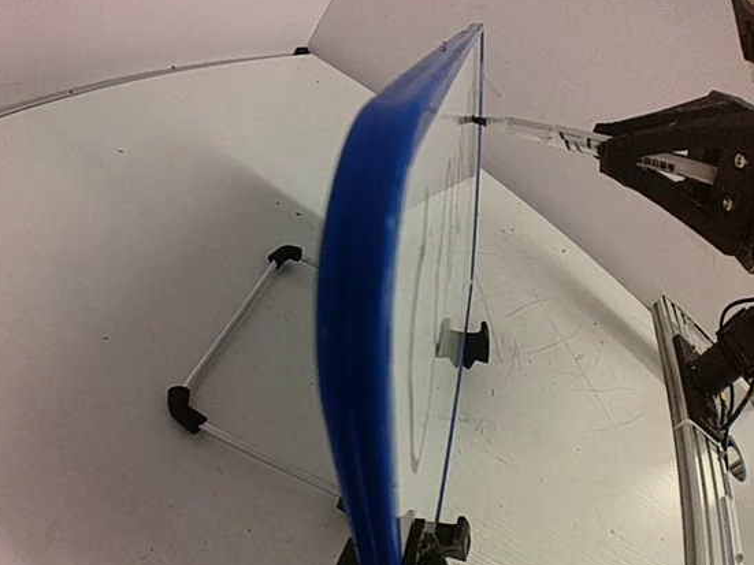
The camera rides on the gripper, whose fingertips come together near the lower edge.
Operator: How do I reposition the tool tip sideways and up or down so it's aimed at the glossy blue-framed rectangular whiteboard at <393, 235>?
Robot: Left: 0.0 centimetres, up: 7.6 centimetres.
